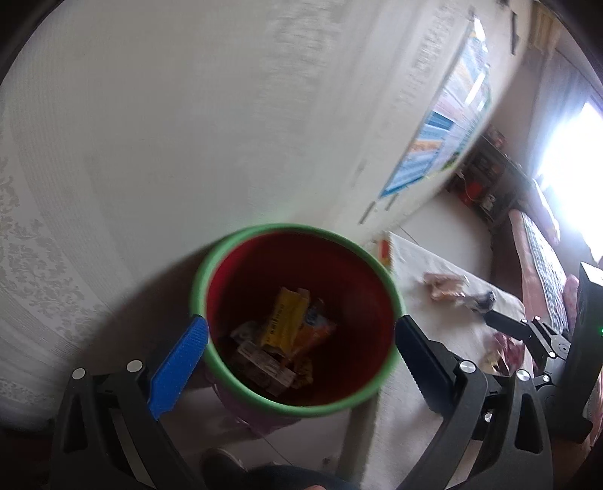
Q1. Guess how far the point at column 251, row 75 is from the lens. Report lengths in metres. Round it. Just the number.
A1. 0.14

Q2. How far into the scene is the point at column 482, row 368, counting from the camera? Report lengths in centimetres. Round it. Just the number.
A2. 27

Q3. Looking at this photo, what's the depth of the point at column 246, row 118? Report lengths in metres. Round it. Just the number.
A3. 0.17

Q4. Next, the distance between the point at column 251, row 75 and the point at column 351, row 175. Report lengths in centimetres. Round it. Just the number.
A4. 28

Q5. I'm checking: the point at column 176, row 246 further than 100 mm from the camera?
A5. yes

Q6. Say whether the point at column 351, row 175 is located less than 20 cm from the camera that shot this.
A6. no

